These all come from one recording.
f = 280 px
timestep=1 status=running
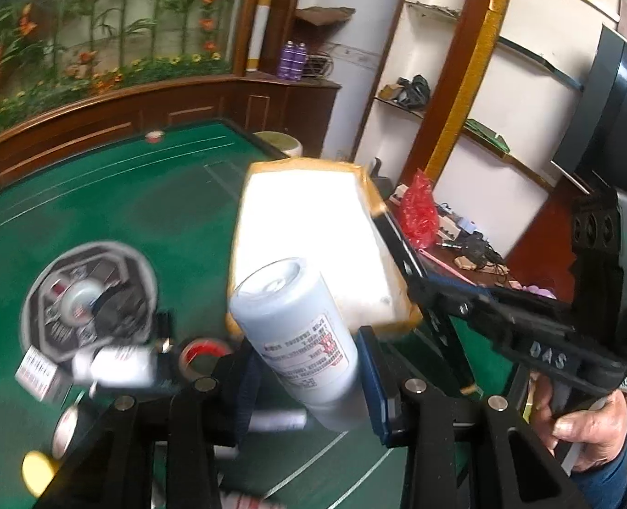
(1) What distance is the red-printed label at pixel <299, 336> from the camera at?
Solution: 8.0 cm from the camera.
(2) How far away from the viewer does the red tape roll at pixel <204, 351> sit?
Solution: Its depth is about 22.8 cm.
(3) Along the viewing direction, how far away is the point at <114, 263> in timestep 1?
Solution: The point at <114, 263> in timestep 1 sits about 28.4 cm away.
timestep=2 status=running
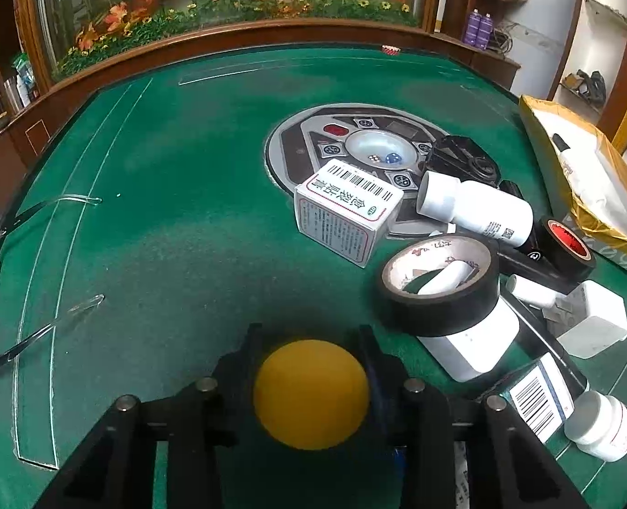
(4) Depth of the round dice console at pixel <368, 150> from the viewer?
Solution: Somewhere near 22.6 cm.
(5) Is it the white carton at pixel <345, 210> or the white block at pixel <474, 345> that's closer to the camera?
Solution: The white block sits closer.
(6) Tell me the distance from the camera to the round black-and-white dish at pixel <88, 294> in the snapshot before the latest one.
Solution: Looks like 24.5 cm.
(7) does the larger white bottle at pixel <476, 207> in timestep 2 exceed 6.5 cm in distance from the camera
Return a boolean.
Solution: true
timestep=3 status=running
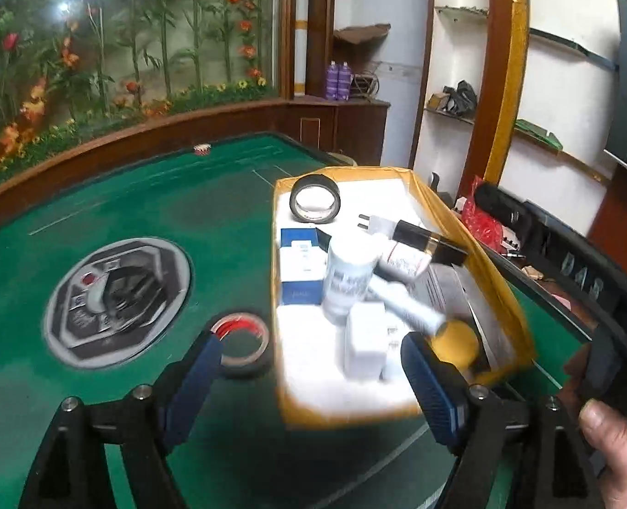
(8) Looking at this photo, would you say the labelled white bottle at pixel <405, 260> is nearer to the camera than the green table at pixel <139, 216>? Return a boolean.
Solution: true
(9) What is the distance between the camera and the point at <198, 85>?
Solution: Estimated at 110.5 cm.
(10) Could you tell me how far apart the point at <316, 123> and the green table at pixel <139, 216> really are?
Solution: ~124.6 cm
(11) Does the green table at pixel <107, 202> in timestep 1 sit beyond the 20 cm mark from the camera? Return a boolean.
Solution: true
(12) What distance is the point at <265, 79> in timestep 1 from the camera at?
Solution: 127.2 cm or so.
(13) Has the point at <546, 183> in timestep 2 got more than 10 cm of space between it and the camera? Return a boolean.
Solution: true
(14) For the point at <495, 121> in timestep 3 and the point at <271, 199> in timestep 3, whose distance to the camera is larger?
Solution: That would be the point at <495, 121> in timestep 3.
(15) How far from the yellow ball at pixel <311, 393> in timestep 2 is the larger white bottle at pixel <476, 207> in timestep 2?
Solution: 13.6 cm
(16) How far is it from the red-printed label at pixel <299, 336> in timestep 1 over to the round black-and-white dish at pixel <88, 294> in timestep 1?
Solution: I'd say 30.3 cm.
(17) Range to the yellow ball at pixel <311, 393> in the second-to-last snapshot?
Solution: Roughly 9.0 cm.
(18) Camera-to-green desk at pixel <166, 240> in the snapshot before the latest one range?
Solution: I'd estimate 16.4 cm.
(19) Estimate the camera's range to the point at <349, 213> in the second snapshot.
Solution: The point at <349, 213> in the second snapshot sits about 13.2 cm away.
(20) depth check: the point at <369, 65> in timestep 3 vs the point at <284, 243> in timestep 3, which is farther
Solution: That would be the point at <369, 65> in timestep 3.
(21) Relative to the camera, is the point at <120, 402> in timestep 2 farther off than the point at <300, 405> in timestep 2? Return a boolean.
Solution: false
